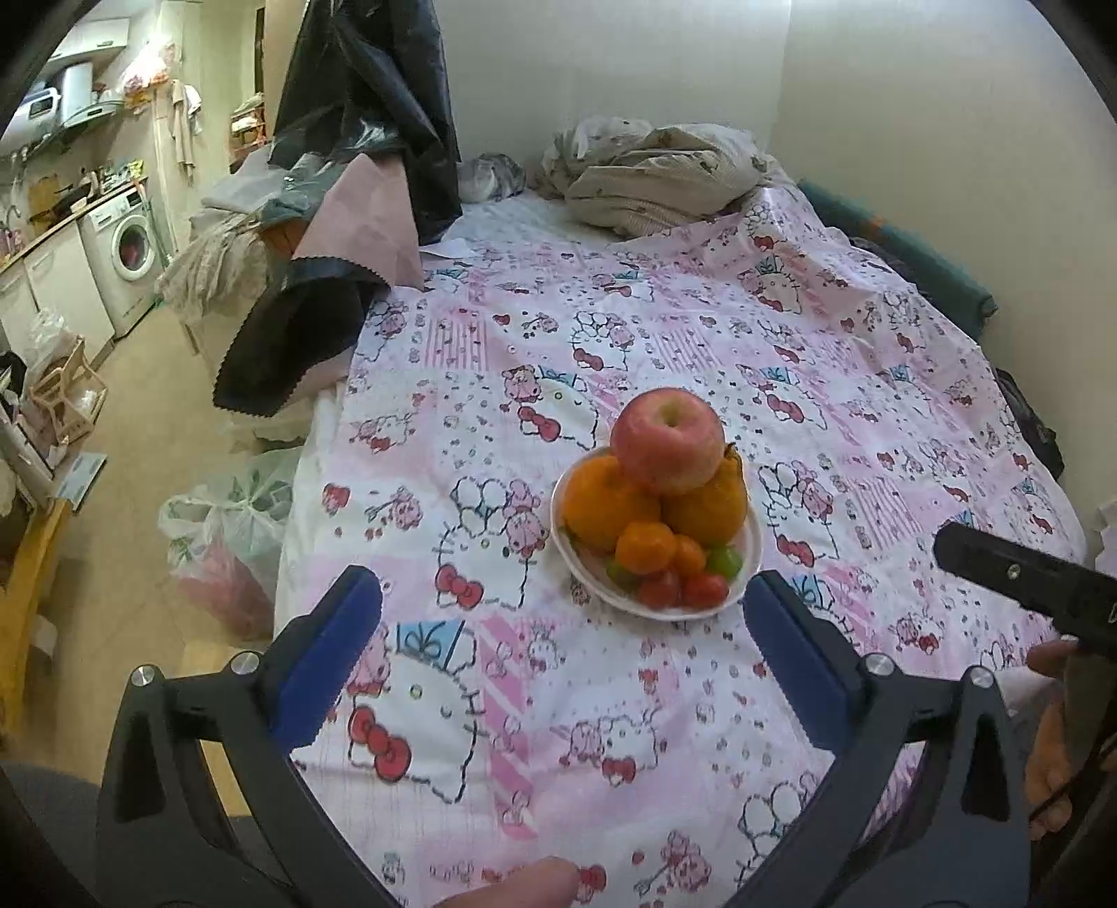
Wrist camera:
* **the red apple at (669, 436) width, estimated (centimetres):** 7.9
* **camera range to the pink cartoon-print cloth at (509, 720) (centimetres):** 24.7
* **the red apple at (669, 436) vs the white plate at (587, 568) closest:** red apple
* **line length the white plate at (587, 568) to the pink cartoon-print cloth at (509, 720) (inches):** 5.3
